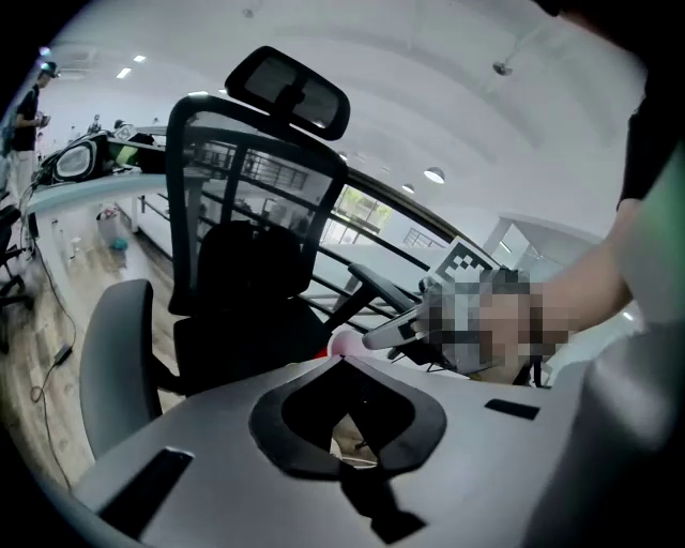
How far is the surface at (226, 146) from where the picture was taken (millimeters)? Roughly 258 millimeters.
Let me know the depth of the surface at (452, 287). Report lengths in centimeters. Roughly 15.5 centimeters from the viewpoint.
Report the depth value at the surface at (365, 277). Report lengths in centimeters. About 49.3 centimeters.
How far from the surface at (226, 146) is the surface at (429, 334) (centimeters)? About 52.3 centimeters apart.
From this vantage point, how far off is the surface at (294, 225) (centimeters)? Approximately 49.0 centimeters.
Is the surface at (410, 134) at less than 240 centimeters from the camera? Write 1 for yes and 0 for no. 0
